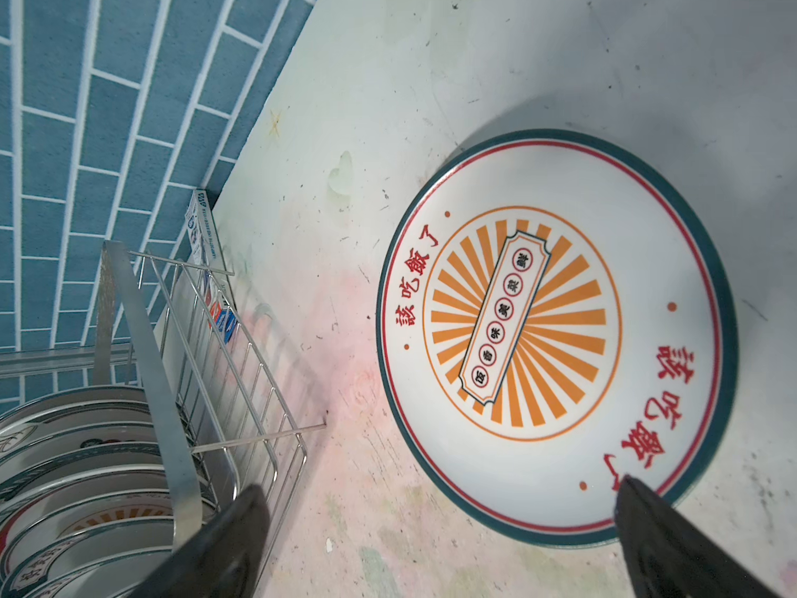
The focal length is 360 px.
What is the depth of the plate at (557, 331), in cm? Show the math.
Actual size ≈ 17.8 cm
Opposite edges: (399, 428), (711, 242)
Apparent size = √((711 − 399)² + (428 − 242)²) = 363 px
Depth = focal length × actual size ÷ apparent size = 360 × 17.8 ÷ 363 = 17.7 cm
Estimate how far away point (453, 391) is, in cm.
20.0
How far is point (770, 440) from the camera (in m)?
0.12
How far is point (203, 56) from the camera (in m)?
0.35
